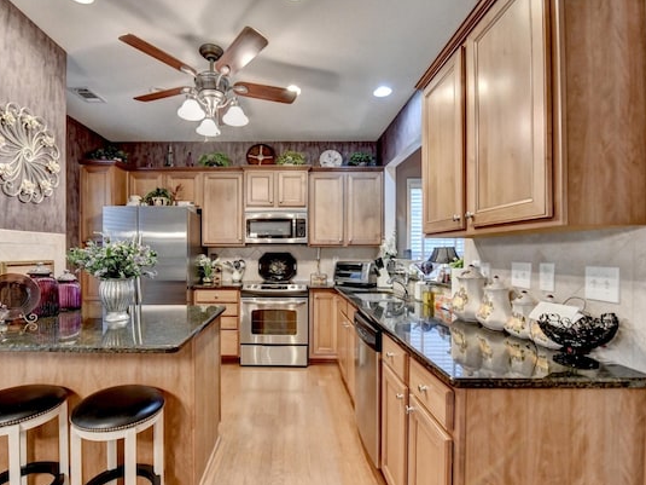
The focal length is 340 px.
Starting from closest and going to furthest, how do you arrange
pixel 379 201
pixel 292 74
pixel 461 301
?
pixel 461 301 → pixel 292 74 → pixel 379 201

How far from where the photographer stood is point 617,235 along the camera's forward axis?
49.2 inches

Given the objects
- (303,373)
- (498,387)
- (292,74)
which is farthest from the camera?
(303,373)

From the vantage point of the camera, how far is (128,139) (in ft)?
14.2

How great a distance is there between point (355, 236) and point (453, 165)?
8.44 feet

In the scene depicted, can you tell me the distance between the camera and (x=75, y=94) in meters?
3.04

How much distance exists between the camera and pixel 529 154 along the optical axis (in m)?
1.21

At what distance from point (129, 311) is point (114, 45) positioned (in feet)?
6.21

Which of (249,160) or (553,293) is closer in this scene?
(553,293)

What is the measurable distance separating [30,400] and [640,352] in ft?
7.66

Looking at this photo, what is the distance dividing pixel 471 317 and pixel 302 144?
337 centimetres

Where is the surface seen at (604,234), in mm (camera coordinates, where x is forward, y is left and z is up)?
(1298, -1017, 29)

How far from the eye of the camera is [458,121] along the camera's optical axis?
5.45ft

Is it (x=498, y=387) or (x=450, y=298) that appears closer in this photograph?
(x=498, y=387)

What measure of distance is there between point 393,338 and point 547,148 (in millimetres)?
1019

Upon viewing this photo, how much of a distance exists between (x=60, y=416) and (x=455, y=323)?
2.05 metres

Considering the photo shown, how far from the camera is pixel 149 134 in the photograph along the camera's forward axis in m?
4.16

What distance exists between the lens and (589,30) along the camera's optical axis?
113cm

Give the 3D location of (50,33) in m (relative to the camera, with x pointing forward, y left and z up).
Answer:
(2.21, 1.88, 1.43)

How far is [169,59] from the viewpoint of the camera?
76.2 inches

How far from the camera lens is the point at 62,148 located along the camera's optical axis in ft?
7.91

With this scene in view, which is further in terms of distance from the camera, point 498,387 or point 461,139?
point 461,139

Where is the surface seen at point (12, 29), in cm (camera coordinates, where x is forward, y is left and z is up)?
(197, 193, 132)
